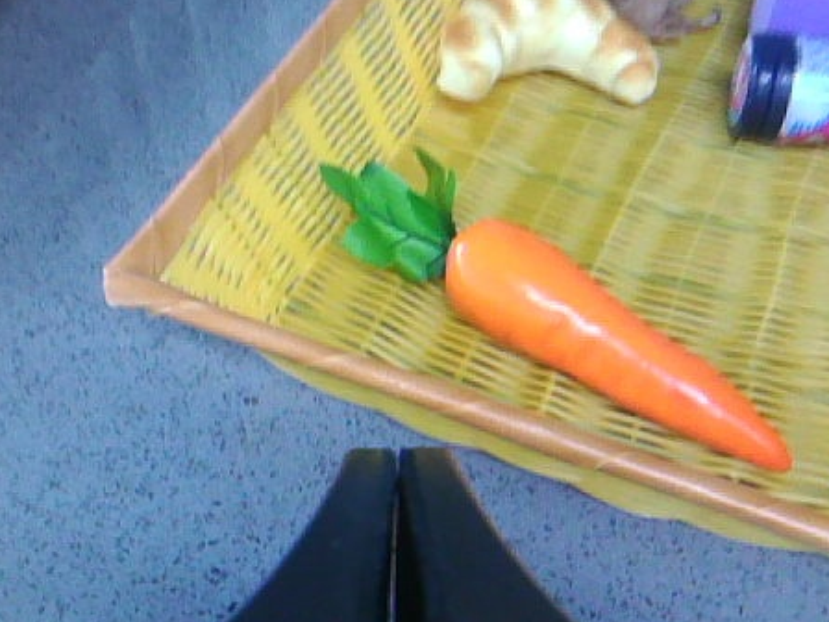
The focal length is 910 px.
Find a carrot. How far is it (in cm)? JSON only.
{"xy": [515, 286], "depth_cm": 33.3}
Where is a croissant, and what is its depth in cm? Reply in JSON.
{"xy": [535, 23], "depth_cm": 42.7}
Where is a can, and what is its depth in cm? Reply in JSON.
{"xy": [802, 91], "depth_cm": 40.4}
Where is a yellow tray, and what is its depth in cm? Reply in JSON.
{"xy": [822, 273], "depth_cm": 38.3}
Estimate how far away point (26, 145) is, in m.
0.45
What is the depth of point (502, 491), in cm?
32.8
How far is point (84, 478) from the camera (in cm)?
33.4
